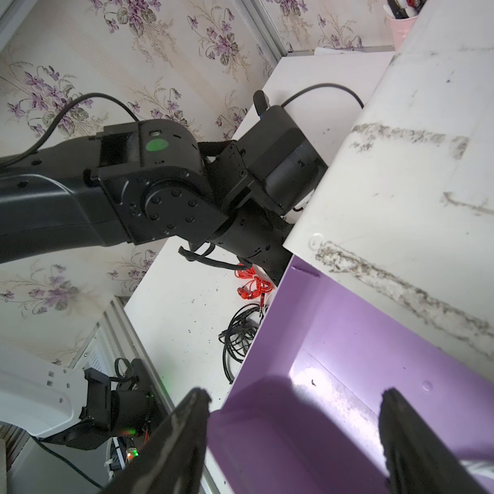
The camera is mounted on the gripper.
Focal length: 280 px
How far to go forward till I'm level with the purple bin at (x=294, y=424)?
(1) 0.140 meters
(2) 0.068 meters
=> (2)
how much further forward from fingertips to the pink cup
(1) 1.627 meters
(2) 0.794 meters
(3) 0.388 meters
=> (3)
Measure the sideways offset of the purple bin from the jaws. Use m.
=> 0.004 meters right
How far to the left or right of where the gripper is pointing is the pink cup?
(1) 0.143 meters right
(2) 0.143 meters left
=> (1)
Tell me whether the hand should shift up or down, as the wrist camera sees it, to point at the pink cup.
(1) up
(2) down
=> (1)
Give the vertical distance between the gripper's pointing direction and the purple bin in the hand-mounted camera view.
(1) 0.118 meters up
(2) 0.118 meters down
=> (2)
